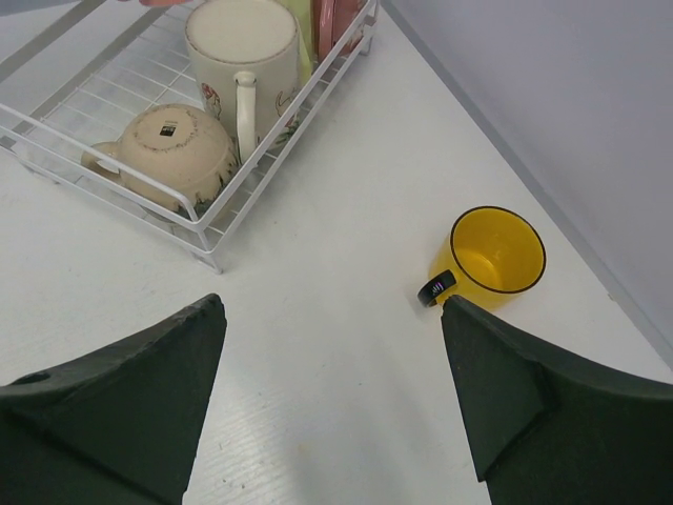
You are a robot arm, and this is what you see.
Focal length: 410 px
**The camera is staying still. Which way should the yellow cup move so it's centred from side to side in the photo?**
left

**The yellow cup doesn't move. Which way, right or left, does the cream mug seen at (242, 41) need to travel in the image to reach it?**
right

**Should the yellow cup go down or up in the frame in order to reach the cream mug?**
up

